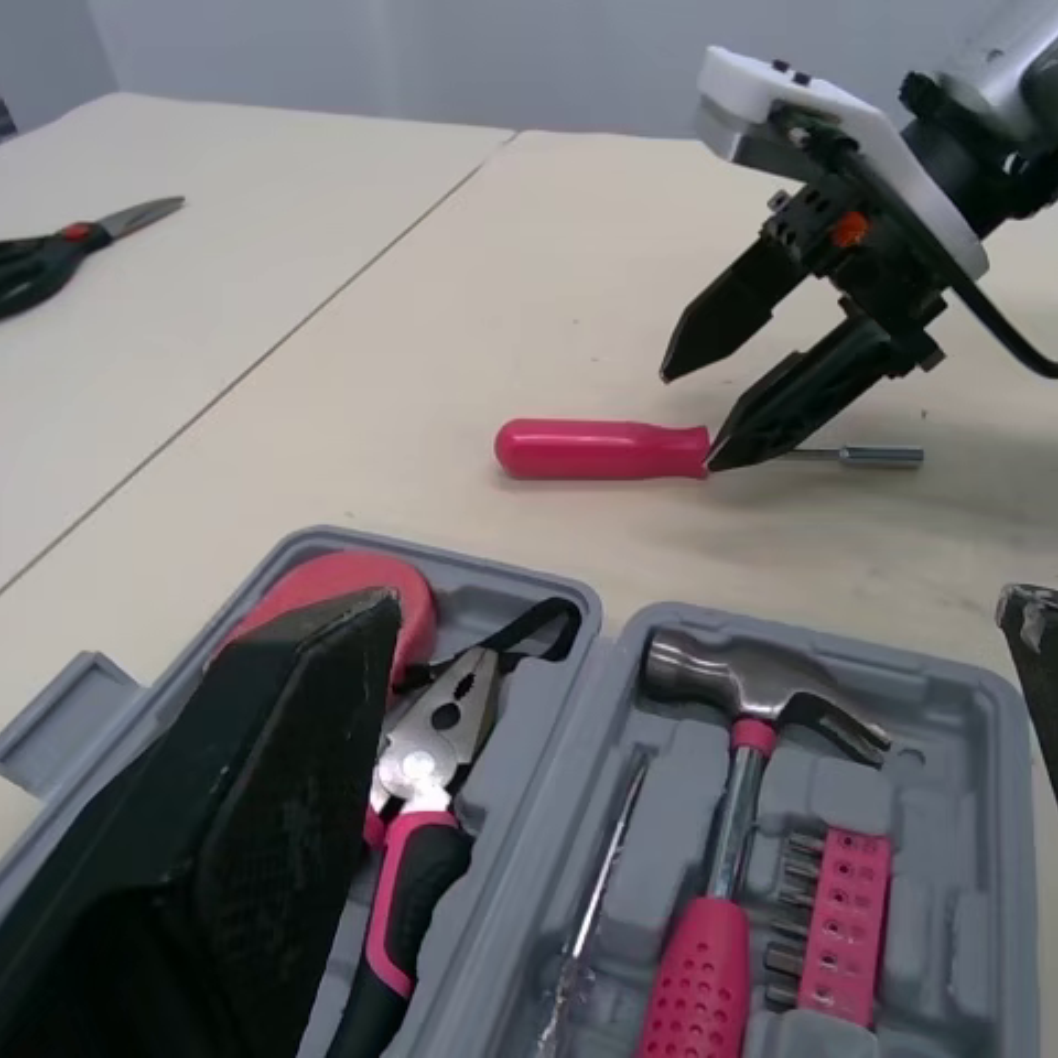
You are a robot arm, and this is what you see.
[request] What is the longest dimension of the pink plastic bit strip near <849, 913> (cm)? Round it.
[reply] 4 cm
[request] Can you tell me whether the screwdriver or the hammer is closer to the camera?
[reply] the hammer
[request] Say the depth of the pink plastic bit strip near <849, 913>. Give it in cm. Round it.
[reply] 20 cm
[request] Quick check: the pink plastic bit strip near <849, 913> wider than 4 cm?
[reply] no
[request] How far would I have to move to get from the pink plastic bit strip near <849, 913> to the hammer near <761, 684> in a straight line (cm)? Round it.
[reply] 7 cm
